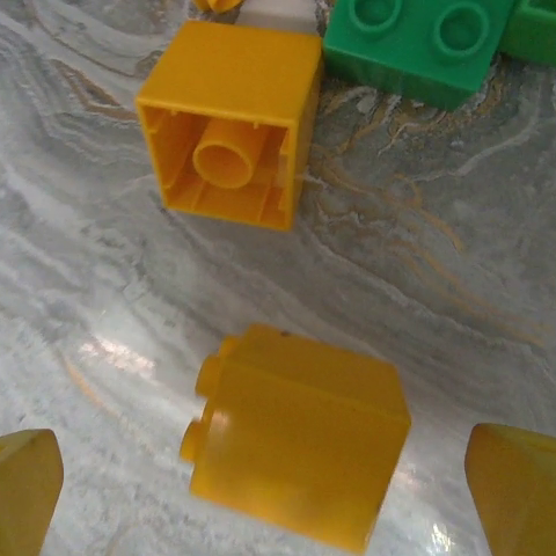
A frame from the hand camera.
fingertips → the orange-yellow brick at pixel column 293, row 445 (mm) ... 8
